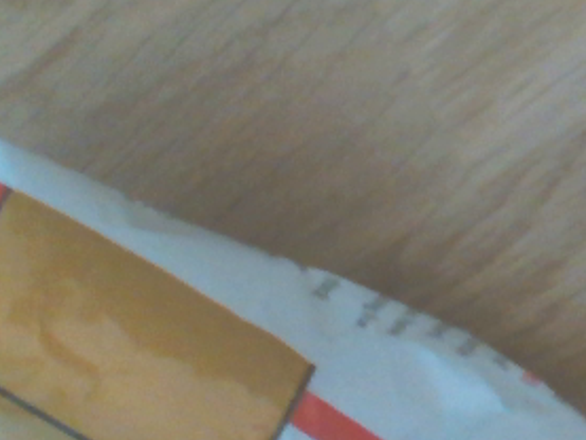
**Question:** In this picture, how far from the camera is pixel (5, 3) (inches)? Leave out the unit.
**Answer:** 7.9

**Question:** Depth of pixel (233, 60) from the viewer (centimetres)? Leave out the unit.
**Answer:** 17.8

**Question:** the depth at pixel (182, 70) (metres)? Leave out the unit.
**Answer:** 0.183

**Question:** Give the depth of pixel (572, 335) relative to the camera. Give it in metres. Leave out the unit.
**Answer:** 0.159

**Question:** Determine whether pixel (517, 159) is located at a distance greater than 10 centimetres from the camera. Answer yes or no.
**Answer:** Yes.

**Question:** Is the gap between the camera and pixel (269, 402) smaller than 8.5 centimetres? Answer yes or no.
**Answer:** No.

